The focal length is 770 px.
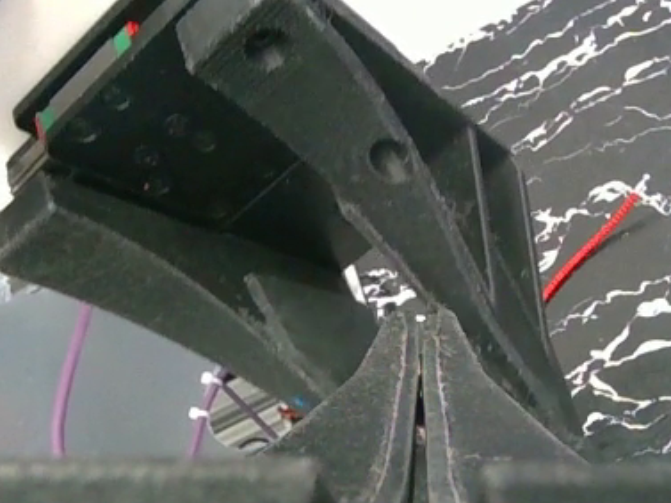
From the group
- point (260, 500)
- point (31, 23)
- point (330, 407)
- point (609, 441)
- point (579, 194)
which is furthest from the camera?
point (579, 194)

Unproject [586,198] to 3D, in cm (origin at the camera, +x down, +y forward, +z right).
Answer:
(-4.1, 57.1, 19.3)

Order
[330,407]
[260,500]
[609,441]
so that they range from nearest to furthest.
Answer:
[260,500] < [330,407] < [609,441]

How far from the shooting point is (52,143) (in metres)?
0.15

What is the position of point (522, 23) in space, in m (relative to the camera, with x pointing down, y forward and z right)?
(-0.216, 0.708, 0.178)

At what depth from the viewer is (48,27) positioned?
0.491ft

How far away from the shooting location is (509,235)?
0.644ft

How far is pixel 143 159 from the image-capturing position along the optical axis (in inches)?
6.41

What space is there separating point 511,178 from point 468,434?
12.8 centimetres

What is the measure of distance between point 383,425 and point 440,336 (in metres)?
0.04

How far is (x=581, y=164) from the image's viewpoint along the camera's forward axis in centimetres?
59.0

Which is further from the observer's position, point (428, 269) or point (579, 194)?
point (579, 194)

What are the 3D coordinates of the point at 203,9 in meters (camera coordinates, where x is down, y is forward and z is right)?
(-0.042, 0.137, -0.022)

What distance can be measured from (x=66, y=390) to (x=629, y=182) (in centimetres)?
51.1

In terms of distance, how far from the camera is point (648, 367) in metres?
0.48

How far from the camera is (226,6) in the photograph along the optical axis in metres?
0.13

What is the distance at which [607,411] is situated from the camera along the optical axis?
477mm

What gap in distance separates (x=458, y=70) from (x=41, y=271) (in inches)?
23.85

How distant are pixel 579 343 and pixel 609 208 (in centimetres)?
11.2

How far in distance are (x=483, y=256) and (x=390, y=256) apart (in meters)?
0.03

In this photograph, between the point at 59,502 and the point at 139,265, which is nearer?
the point at 59,502

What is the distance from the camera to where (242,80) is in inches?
5.40

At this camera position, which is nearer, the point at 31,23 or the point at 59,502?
the point at 59,502
